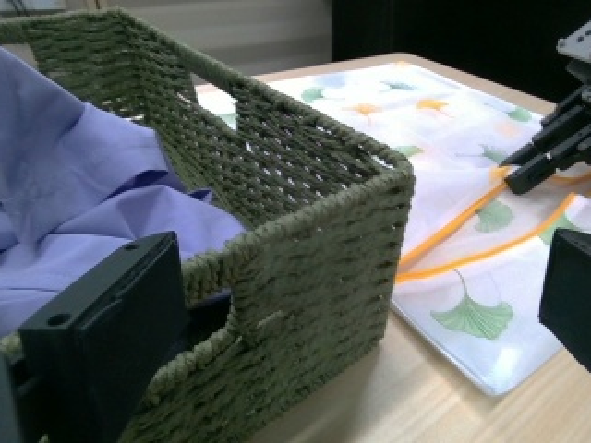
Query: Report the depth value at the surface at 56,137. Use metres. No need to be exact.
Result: It's 0.20 m away.
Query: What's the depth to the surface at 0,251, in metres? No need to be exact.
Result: Close to 0.19 m.
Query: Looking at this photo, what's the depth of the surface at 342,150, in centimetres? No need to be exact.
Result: It's about 19 cm away.
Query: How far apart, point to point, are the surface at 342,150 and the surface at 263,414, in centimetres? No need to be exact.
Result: Roughly 13 cm.
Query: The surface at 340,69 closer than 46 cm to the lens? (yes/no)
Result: No.
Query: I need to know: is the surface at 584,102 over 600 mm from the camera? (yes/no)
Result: No.
